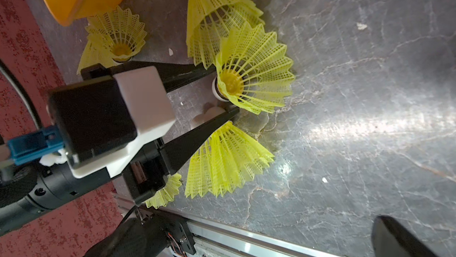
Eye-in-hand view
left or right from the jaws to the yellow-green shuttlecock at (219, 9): left
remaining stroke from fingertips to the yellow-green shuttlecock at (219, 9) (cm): 12.8
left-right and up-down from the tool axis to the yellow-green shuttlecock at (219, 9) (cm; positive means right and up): (-3.0, 6.0)
